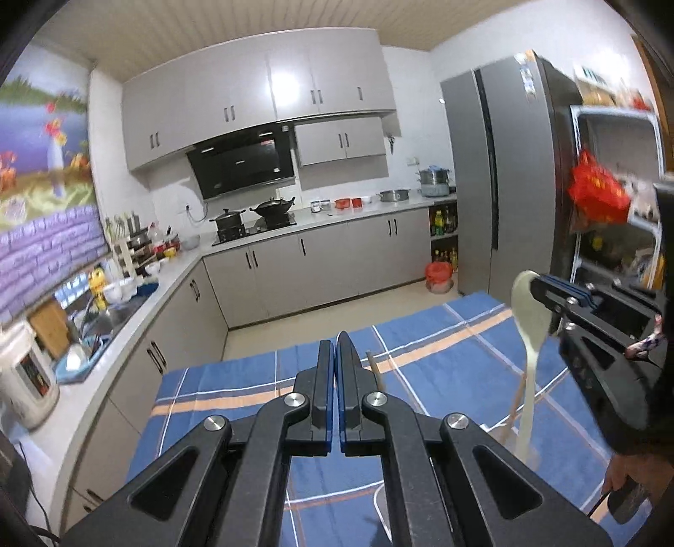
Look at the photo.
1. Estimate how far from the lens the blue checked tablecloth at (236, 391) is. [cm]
It's 42 cm away.
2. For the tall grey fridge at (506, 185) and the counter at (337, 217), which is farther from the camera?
The counter sits farther back.
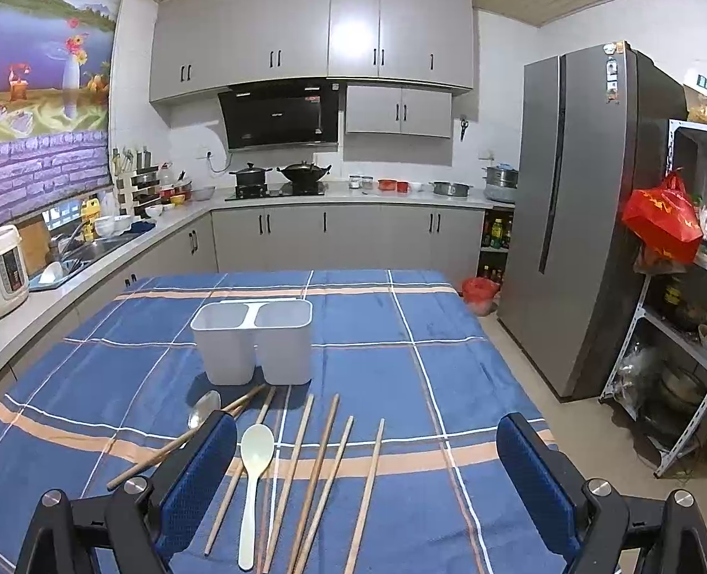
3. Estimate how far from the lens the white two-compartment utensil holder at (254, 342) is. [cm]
It's 40 cm away.
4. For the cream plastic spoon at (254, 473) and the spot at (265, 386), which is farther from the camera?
The spot at (265, 386) sits farther back.
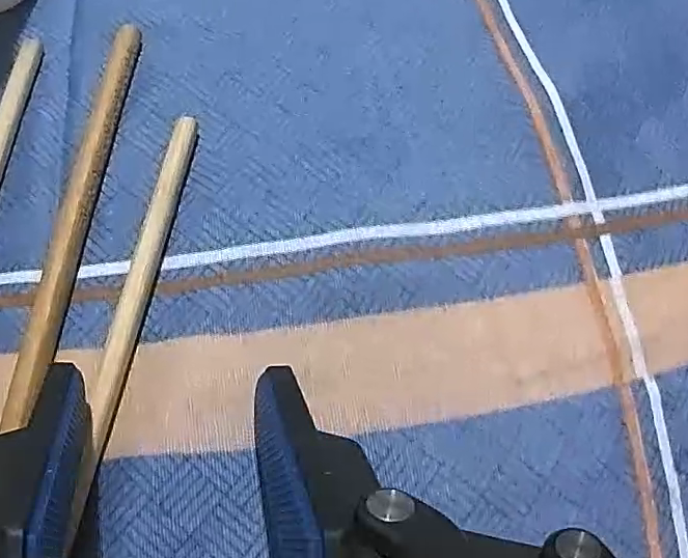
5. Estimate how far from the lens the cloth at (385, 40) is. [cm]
It's 18 cm away.
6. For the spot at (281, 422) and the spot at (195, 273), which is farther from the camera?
The spot at (195, 273) sits farther back.
